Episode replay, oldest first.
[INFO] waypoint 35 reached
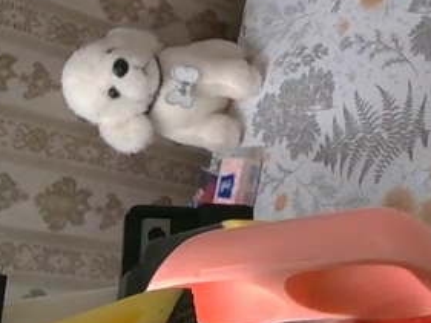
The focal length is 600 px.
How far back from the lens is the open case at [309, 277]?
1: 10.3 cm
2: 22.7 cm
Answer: 1
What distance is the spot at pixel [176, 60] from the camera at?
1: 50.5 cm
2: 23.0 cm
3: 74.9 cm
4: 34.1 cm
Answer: 3
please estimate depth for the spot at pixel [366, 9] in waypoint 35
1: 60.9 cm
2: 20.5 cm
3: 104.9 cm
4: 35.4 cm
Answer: 1
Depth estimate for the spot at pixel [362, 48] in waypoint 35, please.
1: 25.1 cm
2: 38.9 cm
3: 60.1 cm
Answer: 3
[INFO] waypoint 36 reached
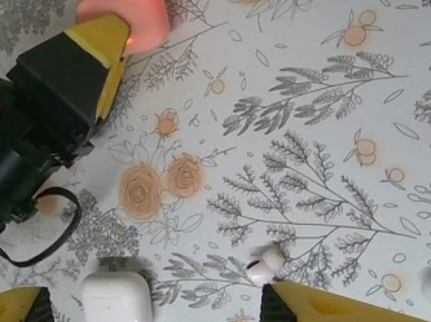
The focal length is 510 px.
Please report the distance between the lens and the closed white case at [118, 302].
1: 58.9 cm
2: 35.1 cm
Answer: 2
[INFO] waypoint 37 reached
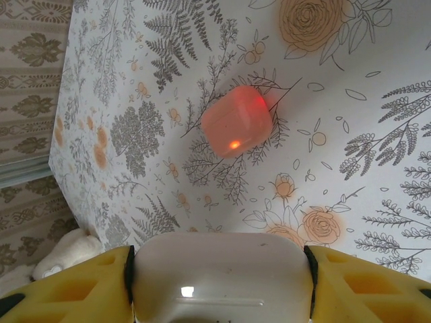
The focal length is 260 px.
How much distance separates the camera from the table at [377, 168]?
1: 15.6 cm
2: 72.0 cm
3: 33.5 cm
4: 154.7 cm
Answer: 1
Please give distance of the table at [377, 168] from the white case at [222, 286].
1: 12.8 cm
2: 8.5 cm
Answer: 1
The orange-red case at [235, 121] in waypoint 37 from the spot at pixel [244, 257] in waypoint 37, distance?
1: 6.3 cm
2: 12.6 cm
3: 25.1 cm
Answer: 2
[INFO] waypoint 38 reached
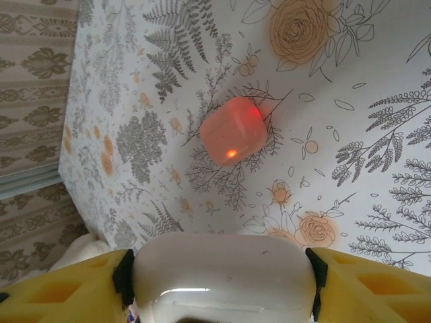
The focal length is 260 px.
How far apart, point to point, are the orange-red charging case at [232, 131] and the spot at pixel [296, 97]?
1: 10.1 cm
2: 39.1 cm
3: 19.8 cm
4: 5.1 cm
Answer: 4
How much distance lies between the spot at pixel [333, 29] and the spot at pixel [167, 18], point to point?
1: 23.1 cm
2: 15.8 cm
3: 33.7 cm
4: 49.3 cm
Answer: 2
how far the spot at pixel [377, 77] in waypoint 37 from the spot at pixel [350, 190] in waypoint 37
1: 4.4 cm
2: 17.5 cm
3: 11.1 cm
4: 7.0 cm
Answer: 4
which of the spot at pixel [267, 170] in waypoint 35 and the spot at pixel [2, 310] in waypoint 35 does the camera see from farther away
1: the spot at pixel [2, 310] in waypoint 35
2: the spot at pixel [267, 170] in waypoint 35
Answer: 2
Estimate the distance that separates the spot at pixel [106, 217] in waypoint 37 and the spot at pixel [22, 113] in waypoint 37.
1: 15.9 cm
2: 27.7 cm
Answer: 2
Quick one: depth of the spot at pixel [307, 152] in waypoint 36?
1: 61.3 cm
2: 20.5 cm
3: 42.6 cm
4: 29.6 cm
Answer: 4
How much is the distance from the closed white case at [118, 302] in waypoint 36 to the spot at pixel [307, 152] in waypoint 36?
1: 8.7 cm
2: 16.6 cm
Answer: 2
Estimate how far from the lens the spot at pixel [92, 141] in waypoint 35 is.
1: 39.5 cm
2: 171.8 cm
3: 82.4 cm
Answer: 3
